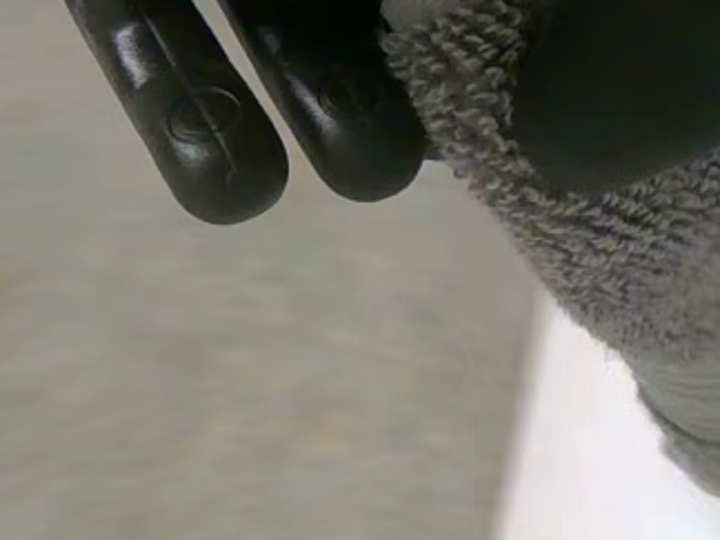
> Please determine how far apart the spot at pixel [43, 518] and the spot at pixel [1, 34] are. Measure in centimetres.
32.3 centimetres
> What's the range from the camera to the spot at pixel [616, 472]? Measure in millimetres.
536 millimetres
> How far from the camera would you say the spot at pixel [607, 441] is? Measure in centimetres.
55.6 centimetres
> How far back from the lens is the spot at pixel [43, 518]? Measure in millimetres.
610 millimetres
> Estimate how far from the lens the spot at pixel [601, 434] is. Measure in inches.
22.2 inches
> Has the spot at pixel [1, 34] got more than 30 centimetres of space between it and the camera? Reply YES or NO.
YES
